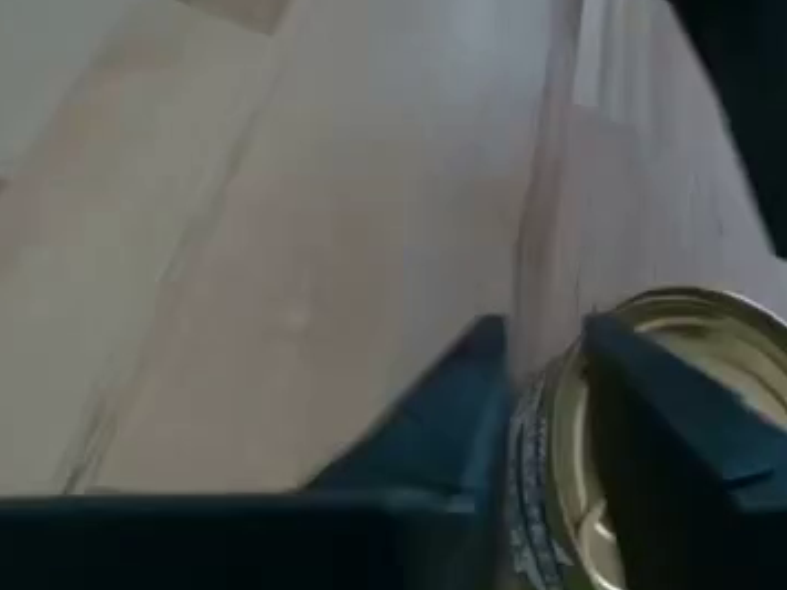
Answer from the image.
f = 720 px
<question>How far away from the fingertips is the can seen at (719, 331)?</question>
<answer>8.3 centimeters</answer>
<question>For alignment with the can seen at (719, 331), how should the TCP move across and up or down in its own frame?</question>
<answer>right: 4.6 centimeters; down: 3.2 centimeters</answer>
